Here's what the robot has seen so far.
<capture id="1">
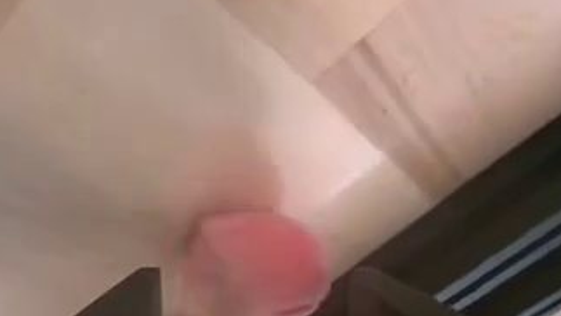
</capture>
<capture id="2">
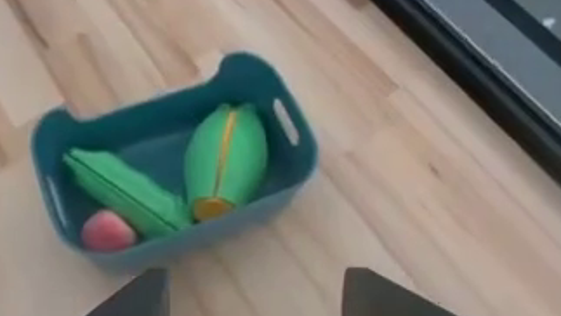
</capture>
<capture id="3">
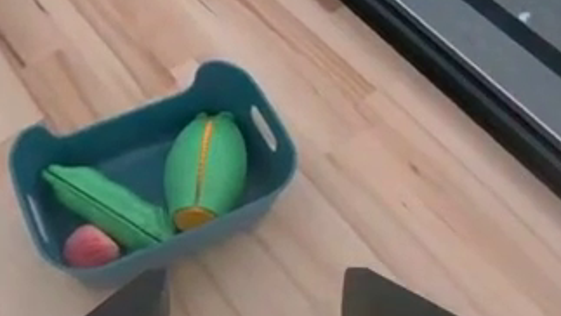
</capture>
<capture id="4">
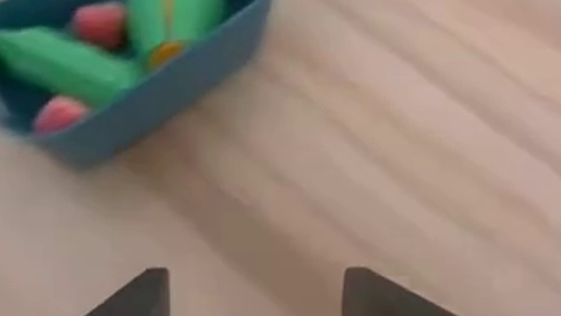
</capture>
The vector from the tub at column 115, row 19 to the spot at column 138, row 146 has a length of 7.3 centimeters.
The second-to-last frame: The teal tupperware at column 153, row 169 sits 37.9 centimeters from the camera.
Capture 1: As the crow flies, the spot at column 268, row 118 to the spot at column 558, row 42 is 7.1 centimeters.
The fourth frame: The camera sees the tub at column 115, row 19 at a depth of 30.5 centimeters.
